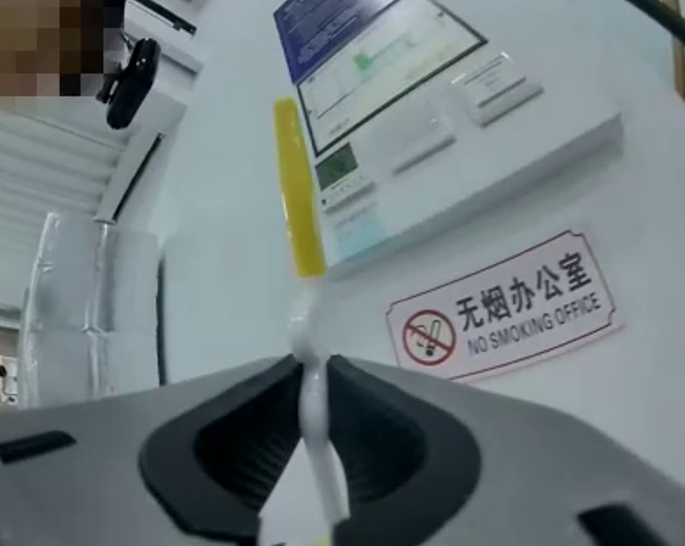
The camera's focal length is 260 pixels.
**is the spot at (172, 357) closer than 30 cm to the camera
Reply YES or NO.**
NO

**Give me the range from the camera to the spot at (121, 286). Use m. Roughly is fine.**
0.62 m

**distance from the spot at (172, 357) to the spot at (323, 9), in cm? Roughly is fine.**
99 cm

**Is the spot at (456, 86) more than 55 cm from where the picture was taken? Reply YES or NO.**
NO

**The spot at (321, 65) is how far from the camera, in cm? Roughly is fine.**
41 cm

